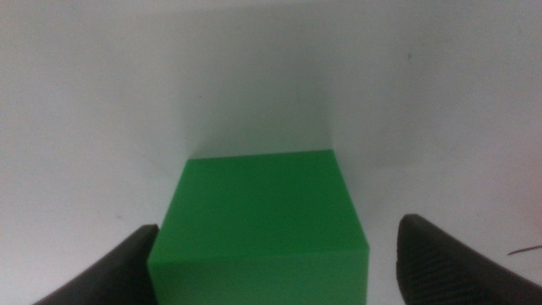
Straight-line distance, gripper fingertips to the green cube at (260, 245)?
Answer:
Around 3.2 cm to the green cube at (260, 245).
